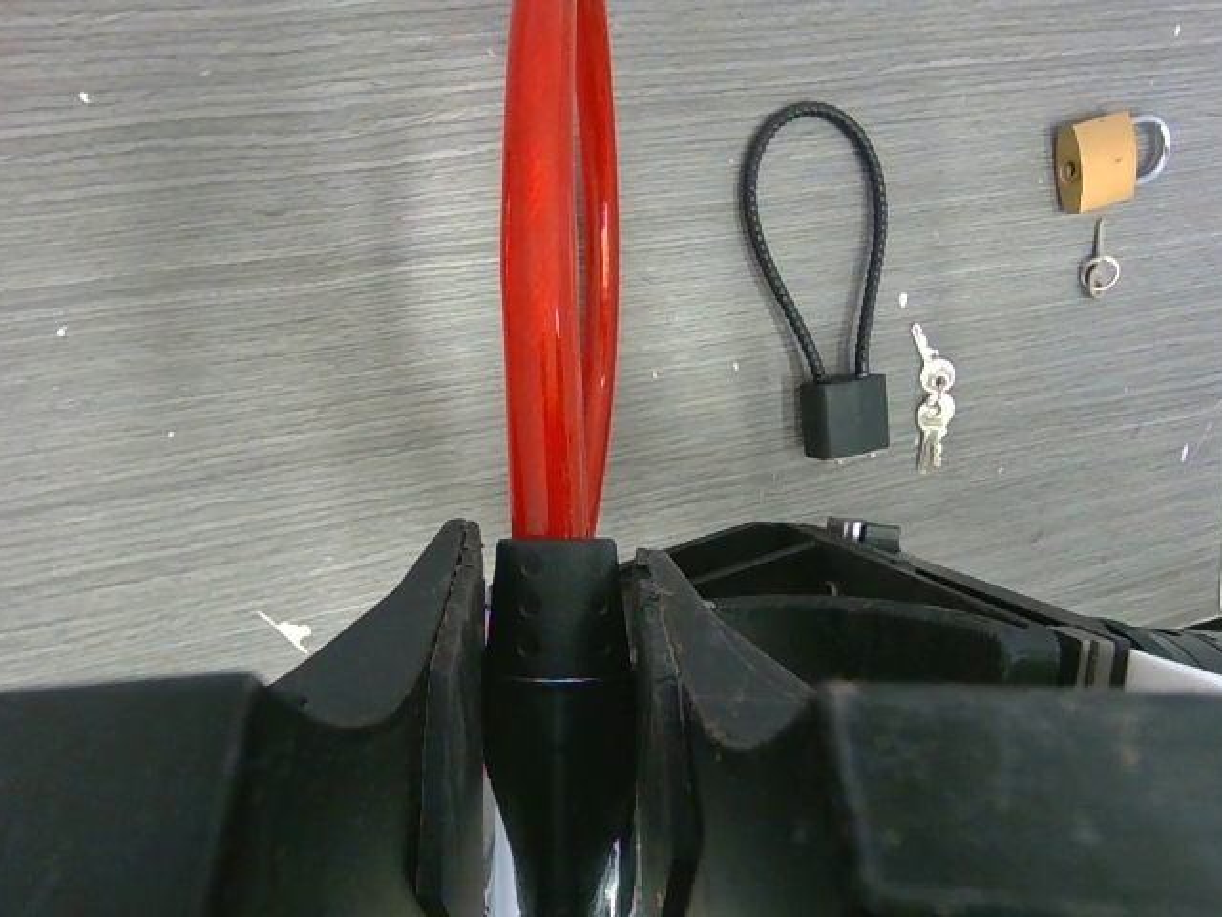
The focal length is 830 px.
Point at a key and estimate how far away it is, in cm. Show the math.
Location: (934, 415)
Edges: (935, 396), (935, 467)
Apparent span = 467 - 396 = 71 px
Physical span ≈ 3.2 cm
Depth = focal length · physical span / apparent span = 830 · 3.2 / 71 = 37.4 cm
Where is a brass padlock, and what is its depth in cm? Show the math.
Location: (1096, 144)
Edges: (1101, 116), (1124, 199)
Apparent span = √((1124 - 1101)² + (199 - 116)²) = 86 px
Physical span ≈ 3.7 cm
Depth = focal length · physical span / apparent span = 830 · 3.7 / 86 = 35.7 cm
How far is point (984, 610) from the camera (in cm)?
15.9
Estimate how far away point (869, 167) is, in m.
0.328
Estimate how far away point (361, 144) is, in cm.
27.8
